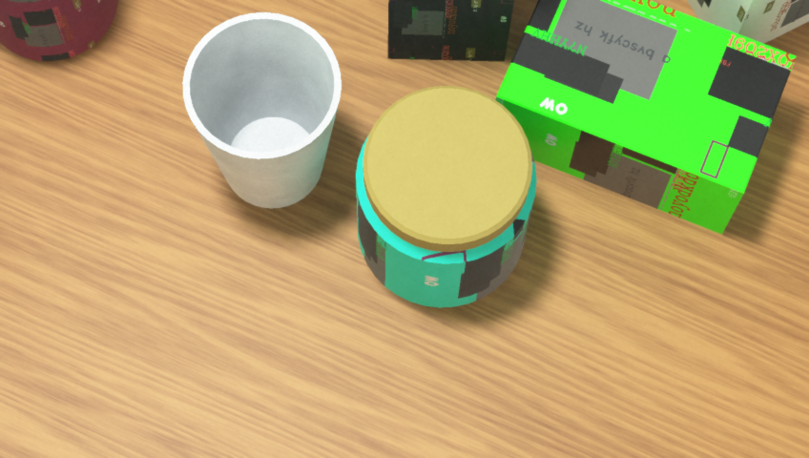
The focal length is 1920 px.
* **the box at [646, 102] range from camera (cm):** 91.2
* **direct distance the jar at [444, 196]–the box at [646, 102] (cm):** 12.0
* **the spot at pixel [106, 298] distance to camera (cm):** 94.2
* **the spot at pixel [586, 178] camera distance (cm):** 96.1
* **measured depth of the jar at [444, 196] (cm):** 85.9
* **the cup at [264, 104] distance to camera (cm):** 95.7
